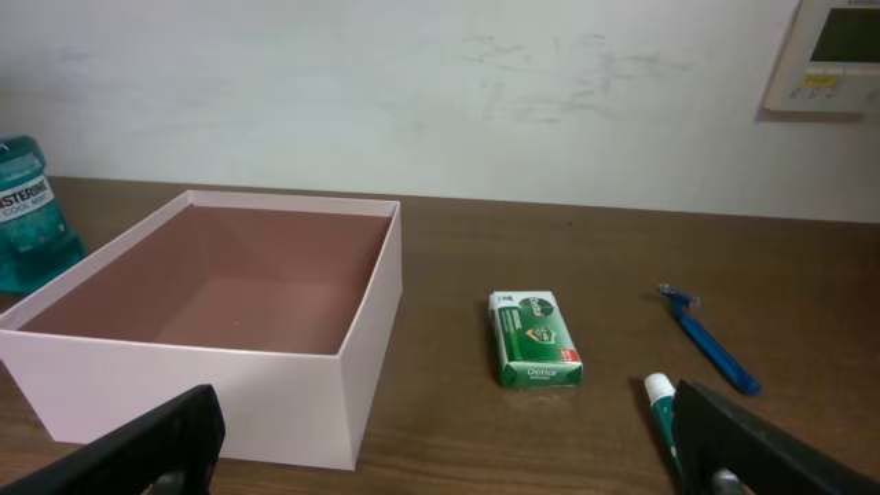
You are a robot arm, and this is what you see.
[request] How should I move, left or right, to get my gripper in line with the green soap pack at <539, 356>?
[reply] Right
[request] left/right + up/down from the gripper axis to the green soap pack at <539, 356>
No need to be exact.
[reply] 7 cm to the right; 13 cm down
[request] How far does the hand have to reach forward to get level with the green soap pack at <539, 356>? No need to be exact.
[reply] 18 cm
